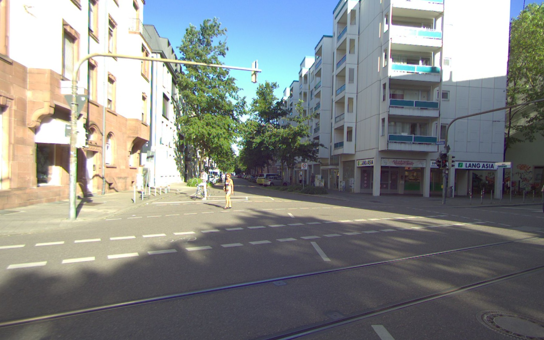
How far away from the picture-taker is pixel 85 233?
24.5ft

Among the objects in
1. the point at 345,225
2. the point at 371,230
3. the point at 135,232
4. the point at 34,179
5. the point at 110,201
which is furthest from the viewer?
the point at 110,201

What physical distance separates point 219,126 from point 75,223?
33004mm

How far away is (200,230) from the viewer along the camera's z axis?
26.3ft

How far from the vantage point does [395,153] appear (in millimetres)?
27348

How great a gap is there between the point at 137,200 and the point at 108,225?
7989 mm

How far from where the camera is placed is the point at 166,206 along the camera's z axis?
46.6 ft

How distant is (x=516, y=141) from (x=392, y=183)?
2111 centimetres

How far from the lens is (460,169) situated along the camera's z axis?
1293 inches

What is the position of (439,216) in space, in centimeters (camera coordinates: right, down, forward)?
(641, 171, 1208)

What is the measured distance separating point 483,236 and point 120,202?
14.4 meters

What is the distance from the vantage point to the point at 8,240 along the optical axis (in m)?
6.63

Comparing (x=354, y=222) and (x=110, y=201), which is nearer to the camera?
(x=354, y=222)

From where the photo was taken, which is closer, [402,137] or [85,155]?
[85,155]

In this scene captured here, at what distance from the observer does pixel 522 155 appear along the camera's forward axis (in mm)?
39695

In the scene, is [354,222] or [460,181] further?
[460,181]

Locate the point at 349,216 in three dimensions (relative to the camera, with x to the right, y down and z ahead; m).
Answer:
(2.74, 1.59, 11.15)

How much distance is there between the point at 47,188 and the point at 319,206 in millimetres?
12137

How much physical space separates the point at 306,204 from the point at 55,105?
12133 millimetres

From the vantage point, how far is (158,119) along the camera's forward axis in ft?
111

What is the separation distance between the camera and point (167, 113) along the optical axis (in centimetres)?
3806

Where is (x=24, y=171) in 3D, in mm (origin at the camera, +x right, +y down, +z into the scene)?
(-9662, 69, 12334)

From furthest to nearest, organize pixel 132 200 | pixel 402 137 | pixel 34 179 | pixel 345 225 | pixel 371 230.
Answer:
pixel 402 137 → pixel 132 200 → pixel 34 179 → pixel 345 225 → pixel 371 230
